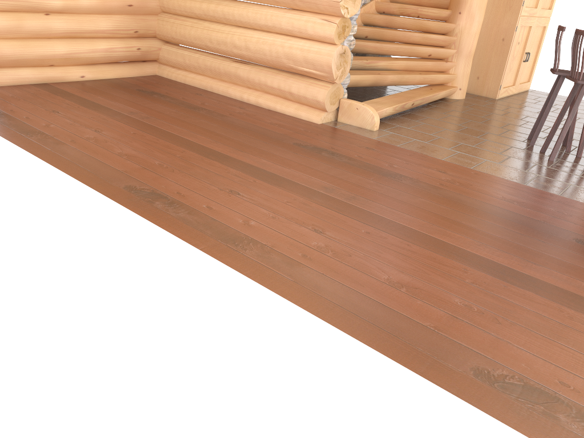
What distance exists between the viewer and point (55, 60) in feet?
20.8

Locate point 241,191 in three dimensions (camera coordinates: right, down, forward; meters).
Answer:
(-0.38, -0.21, 3.84)

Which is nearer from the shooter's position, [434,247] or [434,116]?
[434,247]

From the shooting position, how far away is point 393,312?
2594 mm

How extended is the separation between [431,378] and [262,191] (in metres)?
2.10

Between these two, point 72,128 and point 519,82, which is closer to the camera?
point 72,128

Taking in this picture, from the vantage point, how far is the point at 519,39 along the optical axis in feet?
27.8

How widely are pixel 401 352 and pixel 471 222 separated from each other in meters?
1.74

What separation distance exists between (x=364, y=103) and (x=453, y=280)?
11.2ft

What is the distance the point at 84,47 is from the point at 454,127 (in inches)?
192

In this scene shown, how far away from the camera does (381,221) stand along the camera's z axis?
3596 mm

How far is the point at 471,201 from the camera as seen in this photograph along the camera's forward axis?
4140 millimetres

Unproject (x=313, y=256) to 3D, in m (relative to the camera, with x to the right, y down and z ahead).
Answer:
(0.13, 0.22, 3.04)

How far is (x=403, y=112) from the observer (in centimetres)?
689

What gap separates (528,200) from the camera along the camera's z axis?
4.29 meters

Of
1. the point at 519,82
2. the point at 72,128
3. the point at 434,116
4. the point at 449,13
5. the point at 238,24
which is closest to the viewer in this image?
the point at 72,128

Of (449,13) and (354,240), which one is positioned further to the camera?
(449,13)

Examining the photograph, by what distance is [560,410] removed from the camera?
2.09 meters

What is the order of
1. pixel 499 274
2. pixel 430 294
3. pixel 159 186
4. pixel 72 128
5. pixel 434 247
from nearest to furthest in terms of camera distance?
pixel 430 294 → pixel 499 274 → pixel 434 247 → pixel 159 186 → pixel 72 128

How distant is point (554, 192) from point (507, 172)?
1.68 ft

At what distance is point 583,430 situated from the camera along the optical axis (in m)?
2.00

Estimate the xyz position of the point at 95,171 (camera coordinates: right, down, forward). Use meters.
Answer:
(-1.51, -0.36, 3.90)

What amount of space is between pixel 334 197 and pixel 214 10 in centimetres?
384
